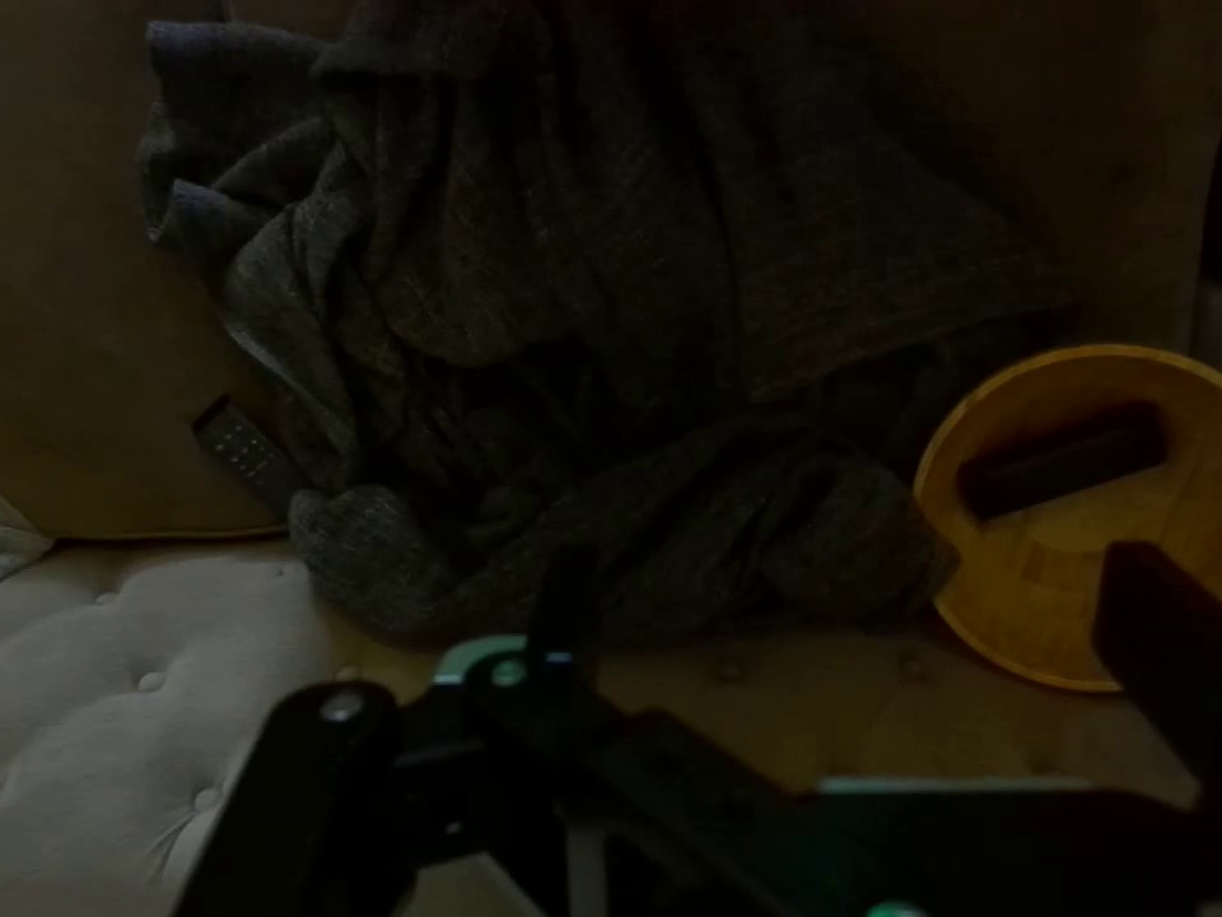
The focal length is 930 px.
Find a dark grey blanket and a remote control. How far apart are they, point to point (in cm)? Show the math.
Dark grey blanket: pixel (572, 282), depth ≈ 69.7 cm
Remote control: pixel (245, 454), depth ≈ 81.7 cm
Offset across the image ≈ 32.6 cm
Depth offset = 81.7 − 69.7 = 12.0 cm
Total distance = √(offset across the image² + depth offset²) = √(32.6² + 12.0²) = 34.7 cm
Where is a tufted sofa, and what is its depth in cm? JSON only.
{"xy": [87, 713], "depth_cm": 75.7}
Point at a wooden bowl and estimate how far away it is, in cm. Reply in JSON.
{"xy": [1220, 522], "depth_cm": 73.8}
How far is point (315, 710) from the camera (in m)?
0.107
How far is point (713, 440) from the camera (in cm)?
74.1
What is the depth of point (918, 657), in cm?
79.0
